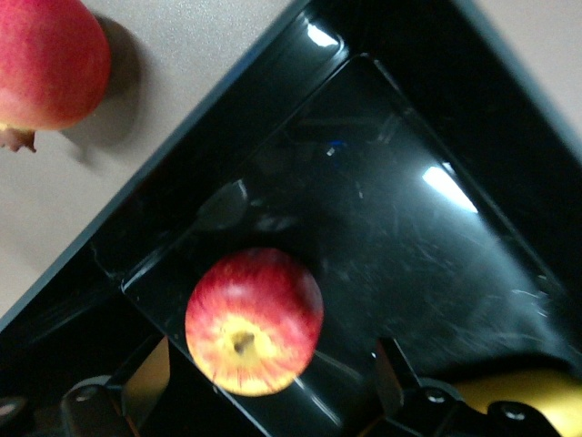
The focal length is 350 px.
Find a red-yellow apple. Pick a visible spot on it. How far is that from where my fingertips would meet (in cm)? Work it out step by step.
Where the fingertips would meet: at (271, 355), depth: about 16.4 cm
Red-yellow apple: at (254, 320), depth: about 16.1 cm
Ahead = object depth - fingertip depth = 16.1 - 16.4 = -0.3 cm
Right of the fingertips: about -0.8 cm
Down from the fingertips: about -1.7 cm
Distance = sqrt(ahead^2 + right^2 + down^2) = sqrt((-0.3)^2 + (-0.8)^2 + (-1.7)^2) = 1.9 cm
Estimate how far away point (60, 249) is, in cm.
24.5
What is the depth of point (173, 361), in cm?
24.5
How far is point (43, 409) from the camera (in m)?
0.10
